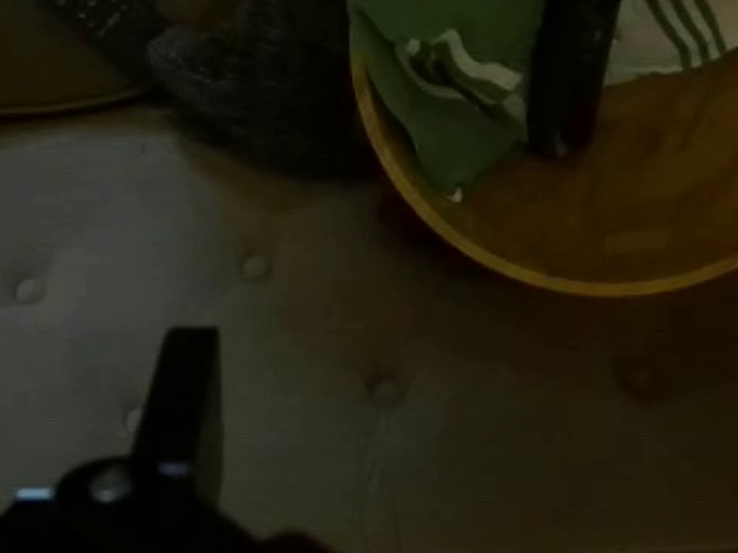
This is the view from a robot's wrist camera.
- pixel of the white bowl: No white bowl in view
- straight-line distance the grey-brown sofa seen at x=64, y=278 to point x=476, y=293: 29.6 cm
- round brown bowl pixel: x=726, y=136
